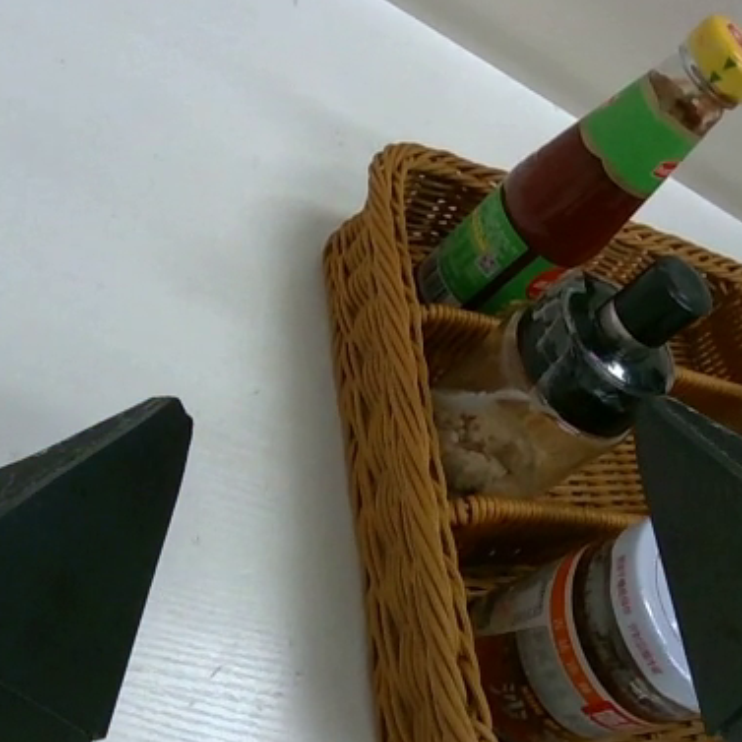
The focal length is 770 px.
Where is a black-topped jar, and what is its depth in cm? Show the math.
Location: (546, 396)
Edges: (521, 307), (617, 439)
Apparent size = sqrt((617 - 521)^2 + (439 - 307)^2) = 163 px
Actual size ≈ 5.9 cm
Distance = focal length * actual size / apparent size = 770 * 5.9 / 163 = 27.9 cm
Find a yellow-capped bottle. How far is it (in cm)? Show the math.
Location: (575, 191)
Edges: (557, 137), (631, 215)
Apparent size = sqrt((631 - 557)^2 + (215 - 137)^2) = 108 px
Actual size ≈ 4.4 cm
Distance = focal length * actual size / apparent size = 770 * 4.4 / 108 = 31.4 cm
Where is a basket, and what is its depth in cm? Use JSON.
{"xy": [435, 550], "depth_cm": 25.2}
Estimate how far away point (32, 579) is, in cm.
9.4
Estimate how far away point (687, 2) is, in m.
0.588
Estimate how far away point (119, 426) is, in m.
0.125
